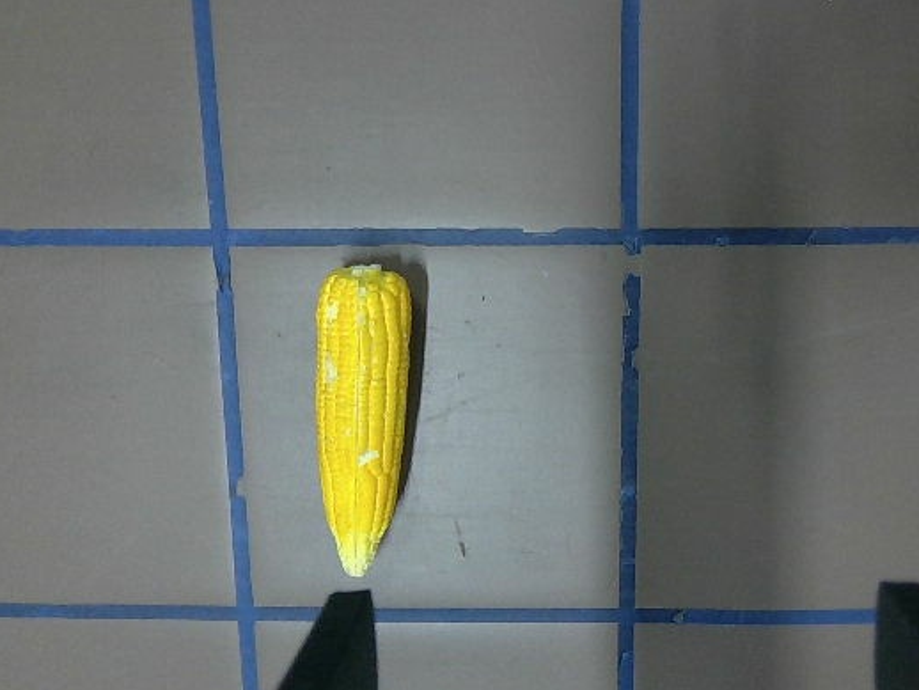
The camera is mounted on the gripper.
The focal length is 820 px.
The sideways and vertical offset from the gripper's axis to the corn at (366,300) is 11.5 cm left and 3.2 cm up.
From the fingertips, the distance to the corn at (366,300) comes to 30.5 cm.
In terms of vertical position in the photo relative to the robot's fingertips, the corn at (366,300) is further up.
